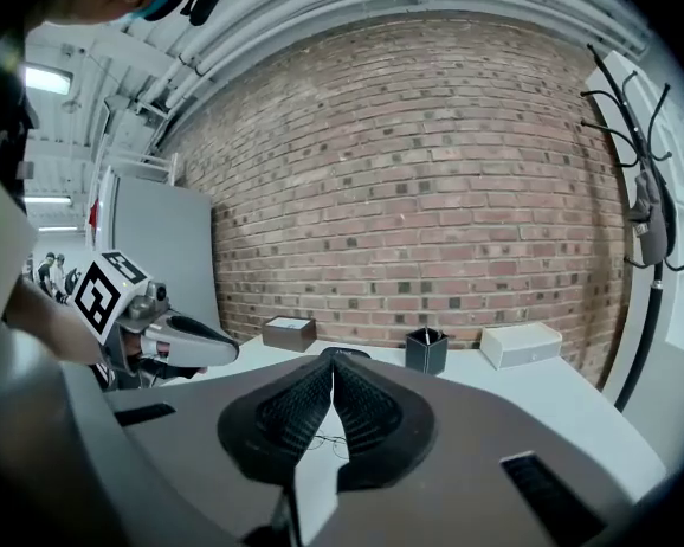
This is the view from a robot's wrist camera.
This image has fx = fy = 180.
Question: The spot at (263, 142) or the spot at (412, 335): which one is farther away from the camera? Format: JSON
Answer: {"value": "spot at (263, 142)"}

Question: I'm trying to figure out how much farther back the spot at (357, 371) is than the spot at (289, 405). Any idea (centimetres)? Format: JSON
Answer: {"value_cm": 2.1}

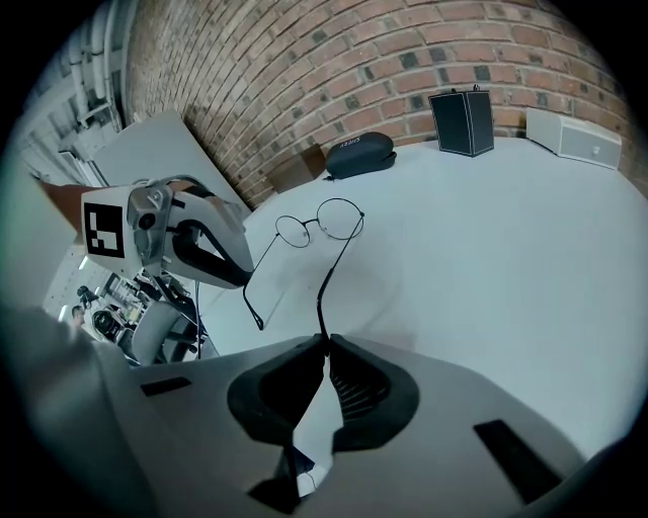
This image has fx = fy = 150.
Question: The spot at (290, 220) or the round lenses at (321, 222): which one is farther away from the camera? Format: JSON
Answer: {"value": "spot at (290, 220)"}

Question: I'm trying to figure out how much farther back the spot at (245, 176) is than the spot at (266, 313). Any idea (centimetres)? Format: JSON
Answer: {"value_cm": 57.9}

